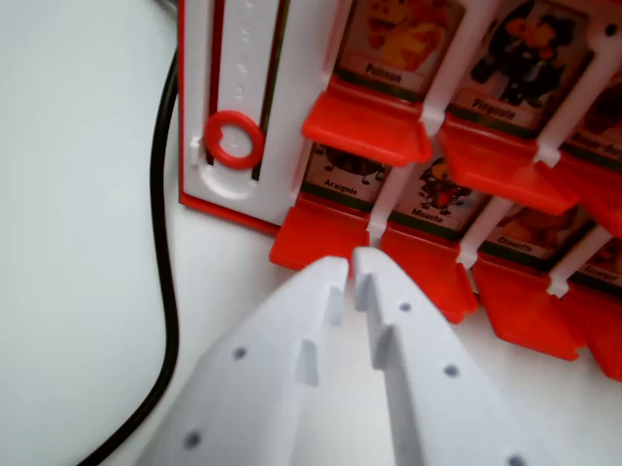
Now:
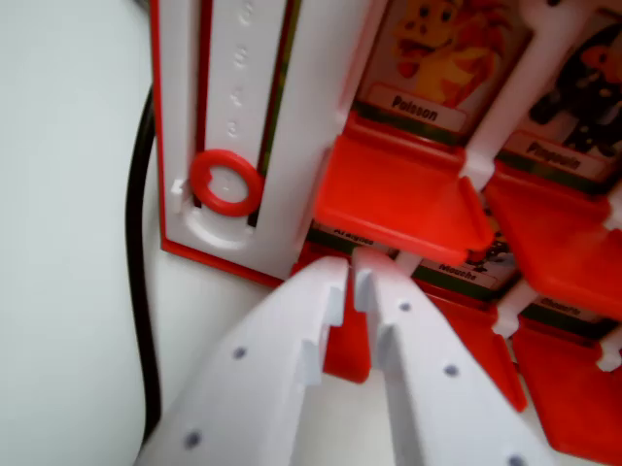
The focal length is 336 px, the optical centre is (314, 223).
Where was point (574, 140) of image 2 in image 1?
[508, 95]
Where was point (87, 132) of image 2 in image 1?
[113, 107]
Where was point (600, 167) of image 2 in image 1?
[530, 117]
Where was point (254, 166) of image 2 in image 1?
[257, 124]
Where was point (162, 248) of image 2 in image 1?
[180, 201]
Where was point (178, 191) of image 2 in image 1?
[195, 145]
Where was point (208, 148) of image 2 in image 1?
[220, 109]
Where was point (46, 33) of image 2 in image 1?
[74, 22]
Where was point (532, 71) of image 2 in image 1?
[466, 38]
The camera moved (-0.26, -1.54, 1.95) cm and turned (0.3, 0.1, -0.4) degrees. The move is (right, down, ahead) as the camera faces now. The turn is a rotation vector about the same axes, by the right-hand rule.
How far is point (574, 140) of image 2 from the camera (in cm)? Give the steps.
In image 1: (508, 95)
Lens distortion: small
Without the rotation = (508, 95) rotated by (-0.3, -0.1, 0.4) degrees = (508, 98)
Parallax in x = 508 - 574 = -66 px
Pixels from centre = 508 - 314 = 194 px
Depth = (focal length × move right - pixels from centre × move ahead) / parallax = (336 × (-0.26) - 194 × 1.95) / (-66) = (-87.36 - 378.3) / (-66) = -465.66 / (-66) = 7.1 cm
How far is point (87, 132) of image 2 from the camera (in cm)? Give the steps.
In image 1: (113, 107)
Lens distortion: small
Without the rotation = (113, 107) rotated by (-0.3, -0.1, 0.4) degrees = (113, 107)
Parallax in x = 113 - 87 = 26 px
Pixels from centre = 113 - 314 = -201 px
Depth = (focal length × move right - pixels from centre × move ahead) / parallax = (336 × (-0.26) - (-201) × 1.95) / 26 = (-87.36 - (-391.95)) / 26 = 304.59 / 26 = 11.7 cm
